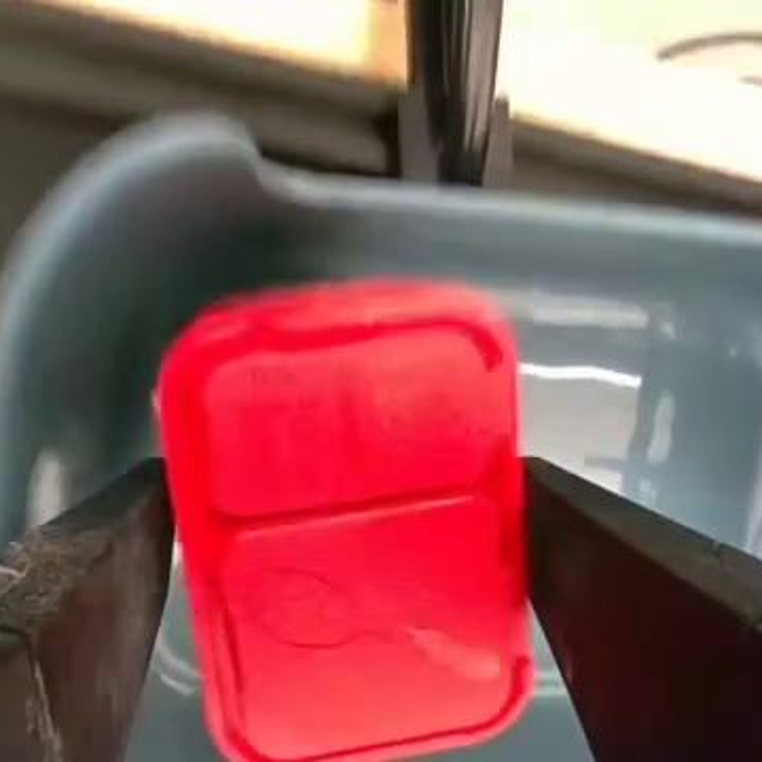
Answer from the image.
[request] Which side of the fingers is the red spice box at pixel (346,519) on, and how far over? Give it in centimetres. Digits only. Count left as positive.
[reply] 0.3
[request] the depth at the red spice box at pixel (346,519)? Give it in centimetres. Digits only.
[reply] 9.4
